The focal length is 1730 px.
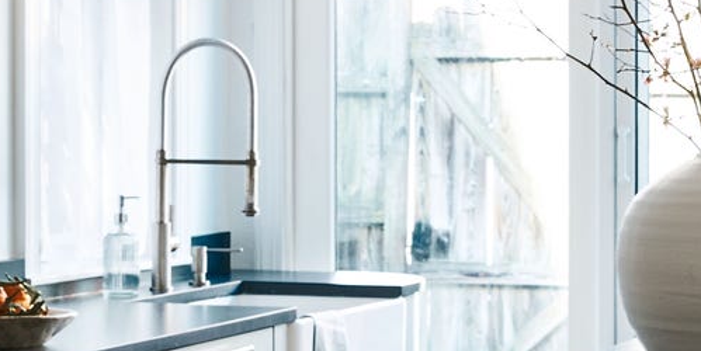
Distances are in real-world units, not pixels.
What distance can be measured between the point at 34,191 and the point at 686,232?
6.23ft

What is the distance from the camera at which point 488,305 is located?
5.31 meters

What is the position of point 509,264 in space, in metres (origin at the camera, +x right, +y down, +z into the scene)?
(0.48, 0.27, 5.30)

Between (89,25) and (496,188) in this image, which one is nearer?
(89,25)

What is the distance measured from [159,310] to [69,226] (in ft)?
1.65

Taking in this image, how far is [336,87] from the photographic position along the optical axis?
17.7ft

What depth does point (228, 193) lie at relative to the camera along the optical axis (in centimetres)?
543

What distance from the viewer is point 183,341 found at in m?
3.47

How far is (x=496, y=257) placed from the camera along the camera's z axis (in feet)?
17.4

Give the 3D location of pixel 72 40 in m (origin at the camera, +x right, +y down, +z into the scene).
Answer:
(-0.69, -0.34, 4.29)

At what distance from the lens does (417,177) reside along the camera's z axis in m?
5.34

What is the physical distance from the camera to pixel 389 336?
4.67 meters

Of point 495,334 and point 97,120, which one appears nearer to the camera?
point 97,120

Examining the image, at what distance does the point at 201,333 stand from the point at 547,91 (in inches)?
79.9

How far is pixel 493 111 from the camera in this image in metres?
5.30

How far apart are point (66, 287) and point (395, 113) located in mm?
1447

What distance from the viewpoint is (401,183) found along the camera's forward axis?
211 inches

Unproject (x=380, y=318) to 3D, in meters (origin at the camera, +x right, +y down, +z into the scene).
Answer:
(0.08, 0.38, 4.60)

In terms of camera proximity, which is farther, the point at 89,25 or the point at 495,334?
the point at 495,334

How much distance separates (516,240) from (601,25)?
2.24 ft

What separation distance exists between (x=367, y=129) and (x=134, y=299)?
134 cm
